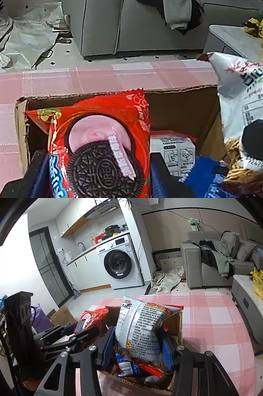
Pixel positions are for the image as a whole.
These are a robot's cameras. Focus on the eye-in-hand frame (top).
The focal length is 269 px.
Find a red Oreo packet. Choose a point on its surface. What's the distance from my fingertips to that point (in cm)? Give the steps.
Where the fingertips would meet: at (97, 159), depth: about 13.1 cm
Red Oreo packet: at (106, 160), depth: about 11.1 cm
Forward = object depth - fingertip depth = 11.1 - 13.1 = -2.0 cm
Right of the fingertips: about 0.3 cm
Down from the fingertips: about -0.5 cm
Straight-line distance = sqrt(forward^2 + right^2 + down^2) = sqrt((-2.0)^2 + 0.3^2 + (-0.5)^2) = 2.1 cm
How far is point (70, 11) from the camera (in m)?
1.947
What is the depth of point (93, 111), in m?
0.125
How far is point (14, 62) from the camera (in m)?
1.678
